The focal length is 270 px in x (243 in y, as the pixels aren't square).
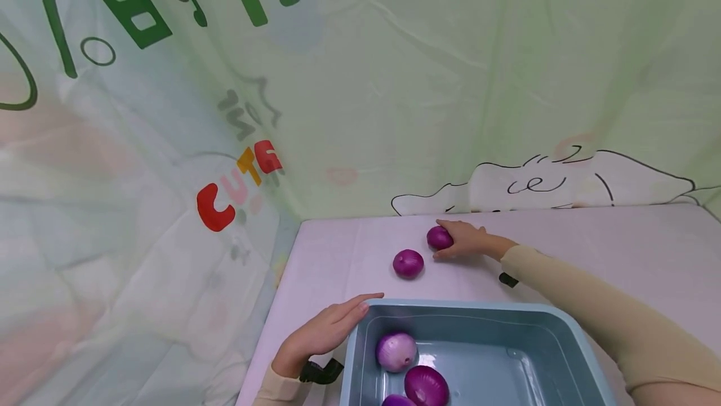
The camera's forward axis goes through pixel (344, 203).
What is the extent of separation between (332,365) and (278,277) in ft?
1.146

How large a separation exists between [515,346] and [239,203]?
2.070 feet

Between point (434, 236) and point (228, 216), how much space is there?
1.620 feet

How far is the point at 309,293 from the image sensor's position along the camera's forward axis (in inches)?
27.46

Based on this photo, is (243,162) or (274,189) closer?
(243,162)

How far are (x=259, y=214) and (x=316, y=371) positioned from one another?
0.394 meters

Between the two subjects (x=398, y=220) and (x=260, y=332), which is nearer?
(x=260, y=332)

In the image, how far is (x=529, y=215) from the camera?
714 millimetres

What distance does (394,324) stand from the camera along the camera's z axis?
558 millimetres

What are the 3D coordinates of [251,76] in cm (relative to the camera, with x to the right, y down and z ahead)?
(-17.2, -26.2, 49.9)

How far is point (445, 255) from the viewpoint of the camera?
646 millimetres

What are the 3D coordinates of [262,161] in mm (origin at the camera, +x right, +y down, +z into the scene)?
(-211, -120, 693)

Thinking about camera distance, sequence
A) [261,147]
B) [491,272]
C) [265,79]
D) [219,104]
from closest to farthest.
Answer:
[265,79], [219,104], [491,272], [261,147]

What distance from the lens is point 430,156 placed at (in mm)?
610

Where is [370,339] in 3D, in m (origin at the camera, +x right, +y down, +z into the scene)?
(0.047, 0.266, 0.481)

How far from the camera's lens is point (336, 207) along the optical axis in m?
0.837

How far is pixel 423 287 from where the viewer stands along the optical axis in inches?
25.02

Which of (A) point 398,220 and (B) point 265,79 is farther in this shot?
(A) point 398,220

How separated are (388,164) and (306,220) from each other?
1.271 ft

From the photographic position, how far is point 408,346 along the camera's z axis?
1.619ft

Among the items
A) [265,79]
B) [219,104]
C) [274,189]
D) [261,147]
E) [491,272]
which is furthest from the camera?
[274,189]

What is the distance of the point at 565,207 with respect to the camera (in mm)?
705

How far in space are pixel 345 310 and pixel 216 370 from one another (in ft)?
0.968
